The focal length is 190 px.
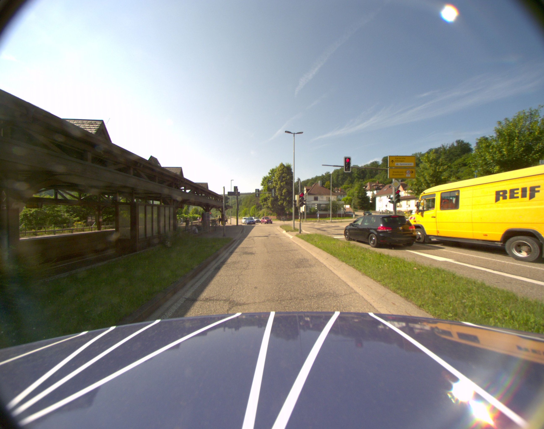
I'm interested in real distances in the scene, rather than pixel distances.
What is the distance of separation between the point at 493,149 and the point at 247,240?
18551 mm

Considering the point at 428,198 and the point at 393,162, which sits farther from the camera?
the point at 393,162

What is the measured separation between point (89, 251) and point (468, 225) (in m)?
21.0

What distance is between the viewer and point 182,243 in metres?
10.7

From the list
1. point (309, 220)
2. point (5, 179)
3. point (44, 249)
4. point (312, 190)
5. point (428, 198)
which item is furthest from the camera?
point (312, 190)

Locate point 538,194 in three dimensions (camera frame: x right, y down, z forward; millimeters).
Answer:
(7233, -608, 5200)

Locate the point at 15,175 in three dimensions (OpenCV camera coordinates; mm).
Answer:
(-6215, -1004, 4611)

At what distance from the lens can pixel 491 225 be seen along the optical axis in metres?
6.24

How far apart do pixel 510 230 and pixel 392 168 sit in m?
11.6

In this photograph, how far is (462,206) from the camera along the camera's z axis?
719 centimetres

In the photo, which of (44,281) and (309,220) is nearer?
(44,281)

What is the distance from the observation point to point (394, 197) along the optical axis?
61.3 meters

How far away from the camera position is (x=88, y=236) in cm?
1929

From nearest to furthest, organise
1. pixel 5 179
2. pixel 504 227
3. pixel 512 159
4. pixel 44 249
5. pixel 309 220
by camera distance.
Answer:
1. pixel 5 179
2. pixel 504 227
3. pixel 44 249
4. pixel 512 159
5. pixel 309 220

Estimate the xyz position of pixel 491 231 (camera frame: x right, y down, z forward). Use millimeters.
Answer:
(7174, 493, 6272)

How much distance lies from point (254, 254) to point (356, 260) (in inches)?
165

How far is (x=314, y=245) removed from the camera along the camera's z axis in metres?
9.39

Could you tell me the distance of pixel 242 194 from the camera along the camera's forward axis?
31.4 meters

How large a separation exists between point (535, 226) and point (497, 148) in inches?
503

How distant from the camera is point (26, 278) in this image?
10.9 feet

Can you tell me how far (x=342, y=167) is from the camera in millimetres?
16531

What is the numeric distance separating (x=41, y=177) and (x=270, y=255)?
718 centimetres

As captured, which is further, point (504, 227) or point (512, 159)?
point (512, 159)
